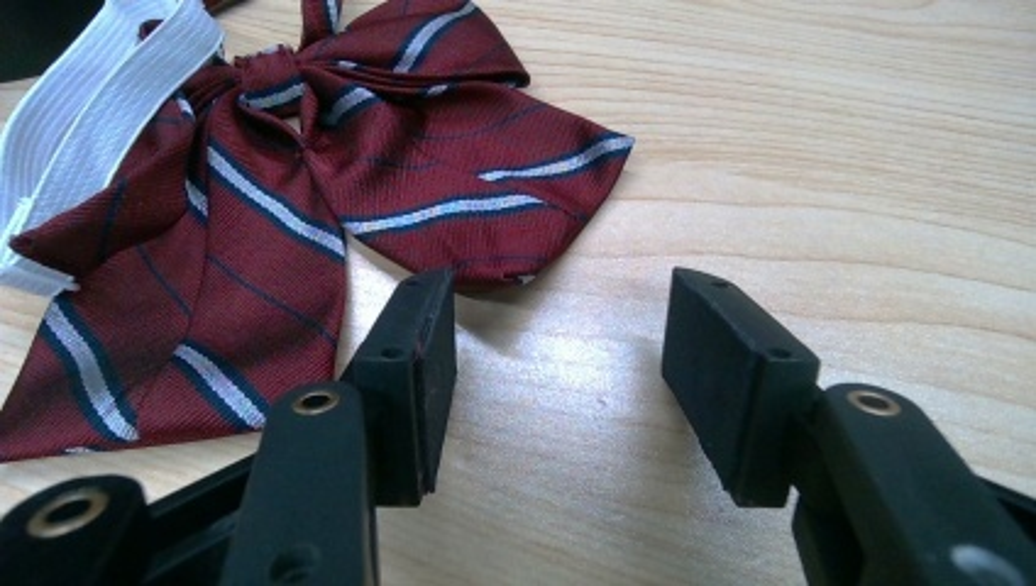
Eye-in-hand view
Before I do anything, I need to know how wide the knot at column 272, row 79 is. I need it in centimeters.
1.4 centimeters
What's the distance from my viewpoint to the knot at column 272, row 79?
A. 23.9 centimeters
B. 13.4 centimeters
B
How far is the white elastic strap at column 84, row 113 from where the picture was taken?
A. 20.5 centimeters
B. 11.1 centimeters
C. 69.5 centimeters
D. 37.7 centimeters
B
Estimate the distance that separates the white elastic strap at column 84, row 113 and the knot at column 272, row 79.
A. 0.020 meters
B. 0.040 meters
B
